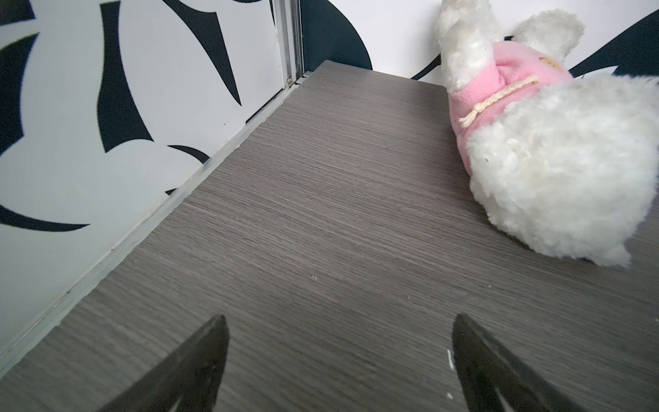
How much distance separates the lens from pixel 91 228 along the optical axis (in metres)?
0.227

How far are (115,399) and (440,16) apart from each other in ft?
1.322

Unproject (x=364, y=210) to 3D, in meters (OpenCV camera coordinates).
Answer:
(0.027, 0.011, 0.218)

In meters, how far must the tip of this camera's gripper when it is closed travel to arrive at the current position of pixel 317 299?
0.074

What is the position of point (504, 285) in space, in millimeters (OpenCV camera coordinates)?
(130, 63, 177)

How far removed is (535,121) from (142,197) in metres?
0.378

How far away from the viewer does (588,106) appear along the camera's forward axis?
0.144 m

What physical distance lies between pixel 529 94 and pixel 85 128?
372 millimetres

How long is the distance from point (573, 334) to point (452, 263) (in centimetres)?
8.4

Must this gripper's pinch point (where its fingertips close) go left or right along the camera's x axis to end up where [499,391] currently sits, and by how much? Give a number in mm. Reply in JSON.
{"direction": "right", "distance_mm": 45}

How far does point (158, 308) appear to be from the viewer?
0.521ft

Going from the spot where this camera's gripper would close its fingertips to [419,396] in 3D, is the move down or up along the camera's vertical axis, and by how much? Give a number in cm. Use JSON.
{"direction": "down", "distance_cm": 5.8}

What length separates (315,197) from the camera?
0.226m

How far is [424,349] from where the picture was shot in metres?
0.149

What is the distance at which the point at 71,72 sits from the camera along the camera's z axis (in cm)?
18.7

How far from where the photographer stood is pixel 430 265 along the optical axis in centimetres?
18.5

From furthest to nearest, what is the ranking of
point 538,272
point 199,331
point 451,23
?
point 451,23 > point 538,272 > point 199,331

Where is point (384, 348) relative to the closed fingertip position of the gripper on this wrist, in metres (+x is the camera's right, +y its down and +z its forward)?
(0.031, 0.041, 0.053)

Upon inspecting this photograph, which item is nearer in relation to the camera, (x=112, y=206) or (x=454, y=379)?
(x=454, y=379)

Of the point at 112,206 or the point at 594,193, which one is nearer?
the point at 594,193

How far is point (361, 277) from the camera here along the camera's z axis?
177 mm

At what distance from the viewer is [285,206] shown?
0.715ft

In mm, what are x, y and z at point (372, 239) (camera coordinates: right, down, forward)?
(32, 34, 198)

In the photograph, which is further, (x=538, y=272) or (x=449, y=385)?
(x=538, y=272)

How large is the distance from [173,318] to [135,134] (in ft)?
0.638

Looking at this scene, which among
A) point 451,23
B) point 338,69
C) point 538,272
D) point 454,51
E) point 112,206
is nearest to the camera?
point 538,272

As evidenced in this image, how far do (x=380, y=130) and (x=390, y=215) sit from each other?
0.428 ft
